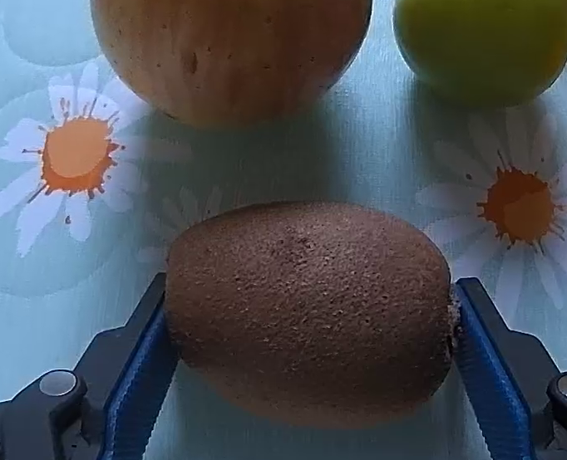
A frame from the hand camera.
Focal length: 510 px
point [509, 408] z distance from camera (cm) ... 8
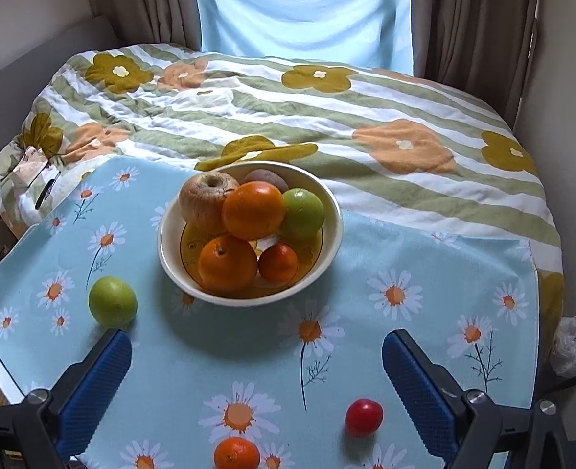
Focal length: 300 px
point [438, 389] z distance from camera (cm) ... 7
